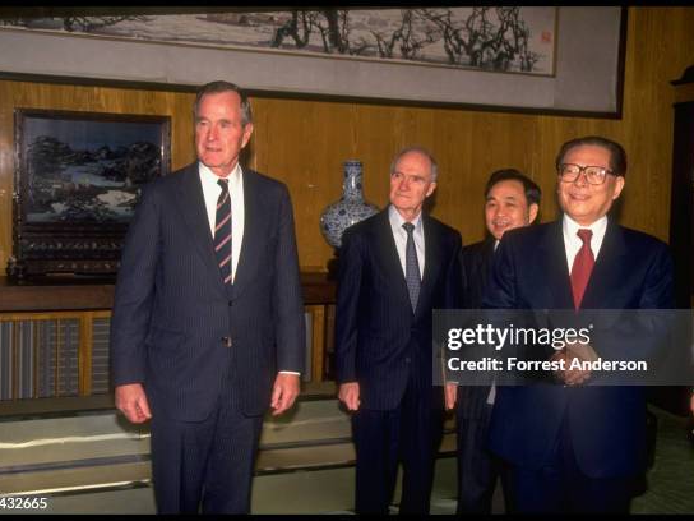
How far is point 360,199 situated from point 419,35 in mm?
1212

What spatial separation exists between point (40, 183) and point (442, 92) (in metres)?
2.40

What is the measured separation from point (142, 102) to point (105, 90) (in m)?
0.20

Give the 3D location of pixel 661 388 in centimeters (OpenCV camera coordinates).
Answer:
(204, 83, 478)

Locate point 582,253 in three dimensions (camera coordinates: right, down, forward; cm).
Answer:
(62, -2, 194)

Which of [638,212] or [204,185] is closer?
[204,185]

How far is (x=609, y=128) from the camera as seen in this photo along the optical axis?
5.02 metres

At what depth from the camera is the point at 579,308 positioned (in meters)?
1.90

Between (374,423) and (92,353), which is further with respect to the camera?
(92,353)

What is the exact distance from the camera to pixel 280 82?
4325 mm

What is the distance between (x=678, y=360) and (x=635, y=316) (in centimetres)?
354

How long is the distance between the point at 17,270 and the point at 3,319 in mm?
267

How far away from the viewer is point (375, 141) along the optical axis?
455 cm

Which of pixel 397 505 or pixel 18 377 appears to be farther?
pixel 18 377

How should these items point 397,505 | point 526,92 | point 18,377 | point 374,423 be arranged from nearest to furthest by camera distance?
1. point 374,423
2. point 397,505
3. point 18,377
4. point 526,92

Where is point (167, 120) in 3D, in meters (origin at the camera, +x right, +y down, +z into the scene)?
(-0.99, -0.77, 4.13)

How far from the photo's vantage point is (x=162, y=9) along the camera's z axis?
159 inches

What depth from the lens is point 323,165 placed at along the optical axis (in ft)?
14.7

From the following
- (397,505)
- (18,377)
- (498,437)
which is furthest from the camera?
(18,377)

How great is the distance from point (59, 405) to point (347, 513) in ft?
3.93

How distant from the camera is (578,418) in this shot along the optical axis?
1890 millimetres

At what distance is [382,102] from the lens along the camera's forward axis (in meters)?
4.53

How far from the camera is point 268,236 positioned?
2.16 m
